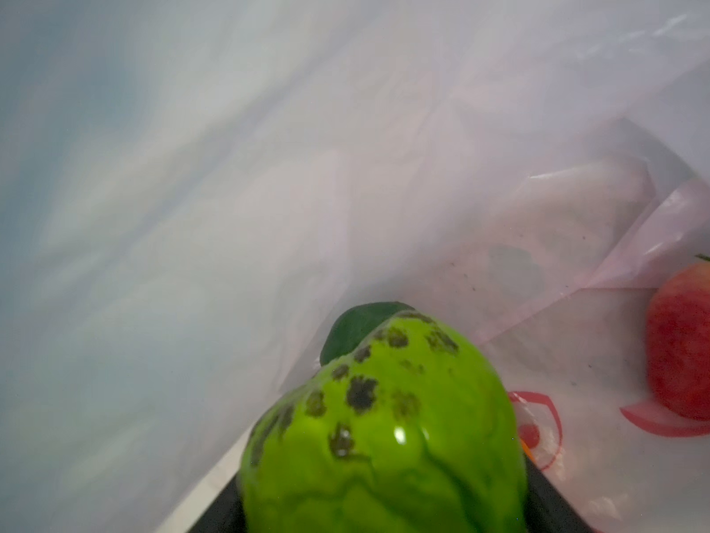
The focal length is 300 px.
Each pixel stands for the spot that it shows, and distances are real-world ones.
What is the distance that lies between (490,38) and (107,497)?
0.54 meters

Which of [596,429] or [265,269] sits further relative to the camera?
[265,269]

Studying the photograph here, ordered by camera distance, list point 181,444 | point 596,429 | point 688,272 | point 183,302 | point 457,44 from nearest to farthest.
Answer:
point 688,272 → point 596,429 → point 457,44 → point 181,444 → point 183,302

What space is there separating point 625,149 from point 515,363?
0.15 meters

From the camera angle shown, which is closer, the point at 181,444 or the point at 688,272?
the point at 688,272

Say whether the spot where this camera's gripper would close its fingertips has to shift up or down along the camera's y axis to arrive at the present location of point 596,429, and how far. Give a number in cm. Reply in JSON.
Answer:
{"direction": "down", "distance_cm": 3.6}

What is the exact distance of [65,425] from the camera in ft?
1.22

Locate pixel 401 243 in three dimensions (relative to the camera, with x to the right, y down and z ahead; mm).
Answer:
(39, -16, 240)

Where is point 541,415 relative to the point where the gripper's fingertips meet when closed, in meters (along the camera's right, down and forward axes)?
(0.109, 0.033, 0.083)

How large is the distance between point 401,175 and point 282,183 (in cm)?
12.4

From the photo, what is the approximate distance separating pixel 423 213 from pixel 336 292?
3.71 inches

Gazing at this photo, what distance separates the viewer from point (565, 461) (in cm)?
16.4

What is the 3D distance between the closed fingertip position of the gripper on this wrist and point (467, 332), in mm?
134

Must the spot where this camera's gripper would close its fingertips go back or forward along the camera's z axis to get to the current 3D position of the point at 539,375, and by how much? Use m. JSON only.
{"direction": "forward", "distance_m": 0.088}

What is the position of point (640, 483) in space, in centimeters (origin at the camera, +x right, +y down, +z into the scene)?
(15.9, 11.3, 14.8)

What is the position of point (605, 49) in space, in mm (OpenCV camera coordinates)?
(179, -145, 204)

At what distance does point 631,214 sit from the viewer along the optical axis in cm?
17.6

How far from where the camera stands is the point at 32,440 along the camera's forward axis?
392 mm

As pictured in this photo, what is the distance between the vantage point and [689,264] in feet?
0.52

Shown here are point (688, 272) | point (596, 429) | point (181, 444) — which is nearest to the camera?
point (688, 272)

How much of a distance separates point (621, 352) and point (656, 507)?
77mm

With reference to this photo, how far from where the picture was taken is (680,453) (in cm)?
14.4

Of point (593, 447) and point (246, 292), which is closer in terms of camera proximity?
point (593, 447)

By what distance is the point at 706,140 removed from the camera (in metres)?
0.17

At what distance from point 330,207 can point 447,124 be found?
0.391 feet

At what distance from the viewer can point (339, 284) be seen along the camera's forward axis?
0.26 m

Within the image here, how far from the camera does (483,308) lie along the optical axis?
20.3 centimetres
